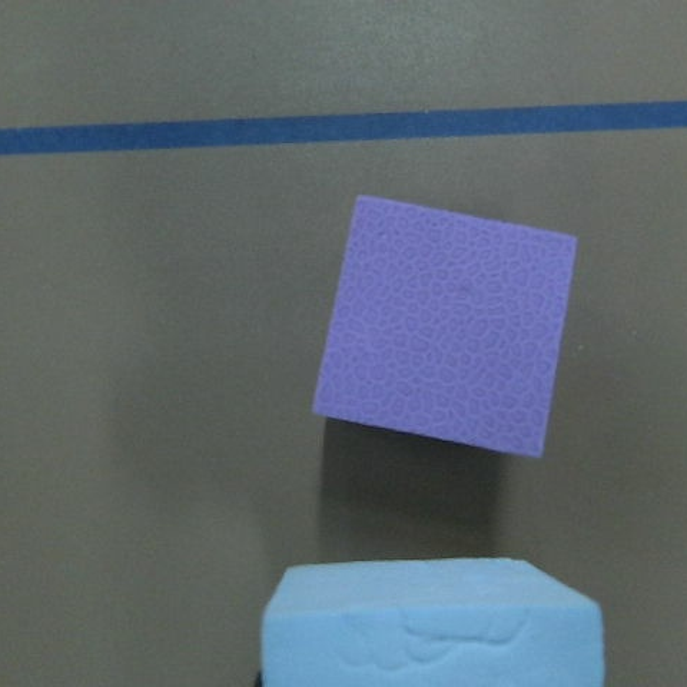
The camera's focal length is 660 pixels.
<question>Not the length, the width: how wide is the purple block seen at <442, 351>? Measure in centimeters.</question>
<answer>about 6.1 cm</answer>
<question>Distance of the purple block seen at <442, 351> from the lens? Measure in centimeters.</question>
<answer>about 17.6 cm</answer>
